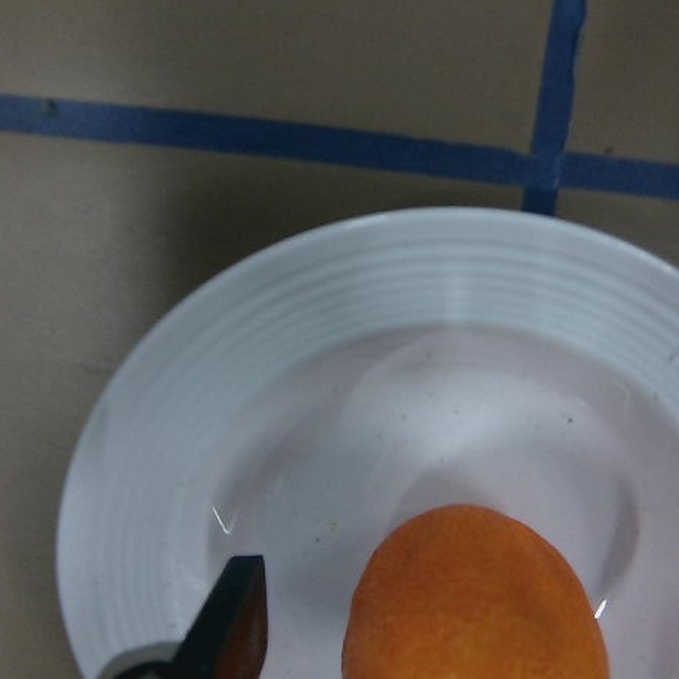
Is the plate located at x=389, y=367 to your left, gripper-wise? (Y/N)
Y
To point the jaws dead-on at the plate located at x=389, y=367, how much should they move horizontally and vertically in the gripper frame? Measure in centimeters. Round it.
left: 2 cm, then up: 4 cm
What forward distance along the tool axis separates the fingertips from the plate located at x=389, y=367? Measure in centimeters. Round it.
4 cm
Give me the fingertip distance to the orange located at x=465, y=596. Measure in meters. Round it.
0.01 m
